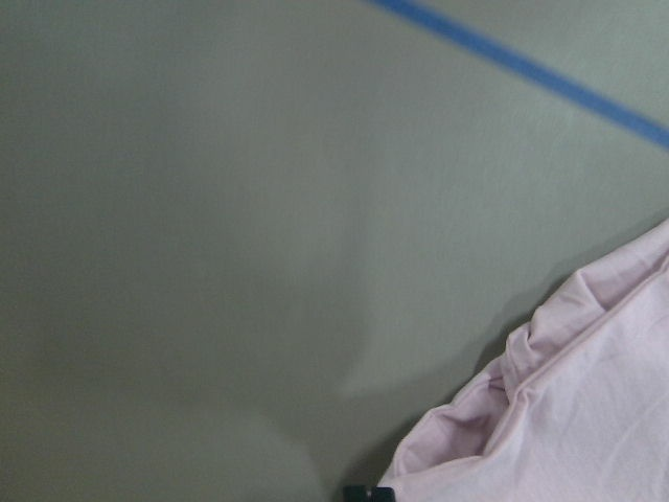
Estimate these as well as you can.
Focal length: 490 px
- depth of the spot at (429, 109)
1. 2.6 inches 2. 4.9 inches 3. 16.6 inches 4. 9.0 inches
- 4
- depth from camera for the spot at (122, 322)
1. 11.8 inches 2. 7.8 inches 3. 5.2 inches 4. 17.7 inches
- 2
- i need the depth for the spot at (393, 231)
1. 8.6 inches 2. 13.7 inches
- 1
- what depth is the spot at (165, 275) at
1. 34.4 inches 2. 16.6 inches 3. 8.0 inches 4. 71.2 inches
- 3
